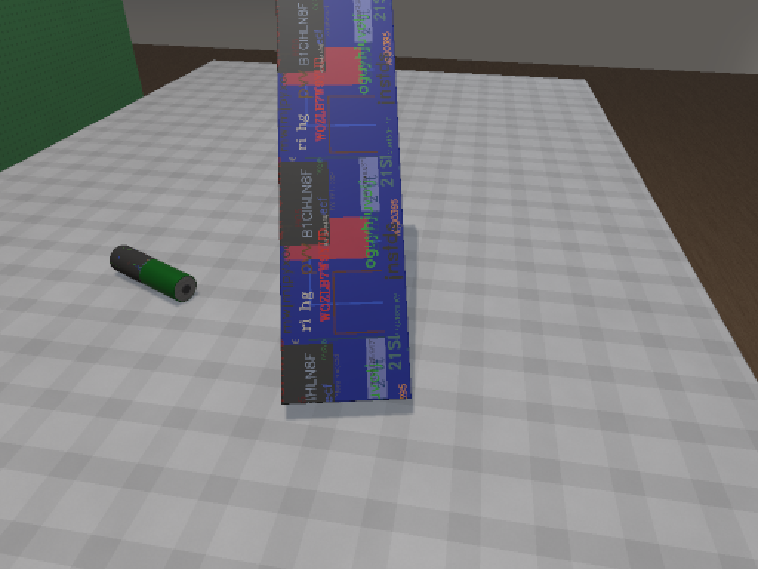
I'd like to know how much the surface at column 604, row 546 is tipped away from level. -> 0 degrees
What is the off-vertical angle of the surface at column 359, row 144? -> 43 degrees
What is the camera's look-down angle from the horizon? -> 34 degrees
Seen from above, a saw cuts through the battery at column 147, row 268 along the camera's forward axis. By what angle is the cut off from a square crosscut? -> 34 degrees
